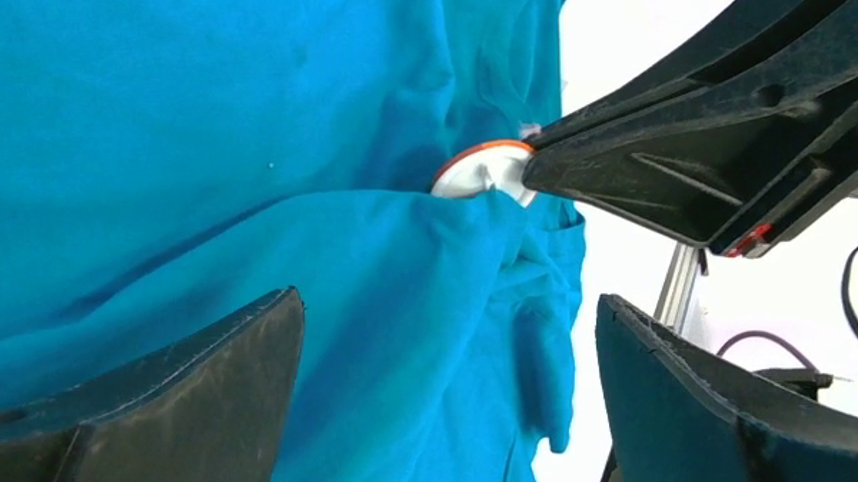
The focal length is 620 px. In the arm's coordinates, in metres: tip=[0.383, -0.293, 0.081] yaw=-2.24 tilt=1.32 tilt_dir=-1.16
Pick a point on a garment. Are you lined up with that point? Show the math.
Garment: pixel (192, 67)
Going straight down, the gripper lands at: (255, 305)
Error right in the picture ≈ -0.027 m
Error up in the picture ≈ 0.063 m
Picture right, in the arm's axes = (cos(yaw), sin(yaw)) = (cos(-2.24), sin(-2.24)) = (-0.620, -0.784)
Picture up, in the arm's axes = (-sin(yaw), cos(yaw)) = (0.784, -0.620)
Move = error right × picture right + error up × picture up = -0.027 × (-0.620, -0.784) + 0.063 × (0.784, -0.620) = (0.066, -0.018) m
Target = tip + move = (0.383, -0.293) + (0.066, -0.018) = (0.449, -0.311) m
Distance to move = √(0.066² + (-0.018)²) = 0.068 m
Lined up (within 0.02 m)? 0.068 ≥ 0.02, so no
